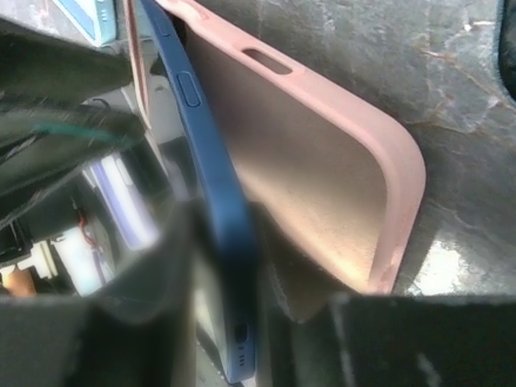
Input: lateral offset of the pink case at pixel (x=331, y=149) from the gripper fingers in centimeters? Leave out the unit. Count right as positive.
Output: +2.9
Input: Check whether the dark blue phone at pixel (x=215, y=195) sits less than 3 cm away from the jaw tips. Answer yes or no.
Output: no
